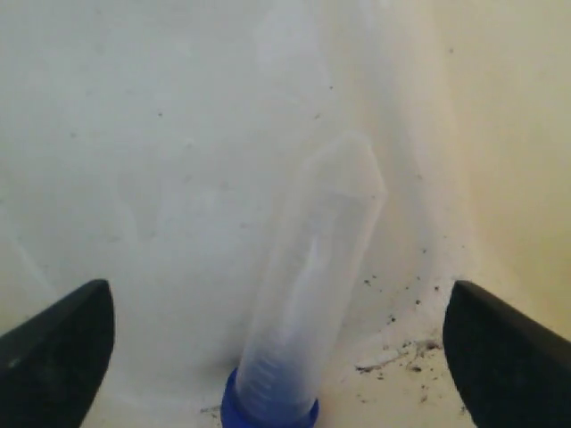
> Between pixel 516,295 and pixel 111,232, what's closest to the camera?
That's pixel 111,232.
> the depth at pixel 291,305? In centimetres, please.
Close to 15.8 centimeters.
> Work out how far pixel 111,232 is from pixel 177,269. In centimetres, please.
~2.5 centimeters
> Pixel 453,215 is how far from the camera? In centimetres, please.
That's 14.9 centimeters.
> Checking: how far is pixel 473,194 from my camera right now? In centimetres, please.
Roughly 14.6 centimeters from the viewpoint.
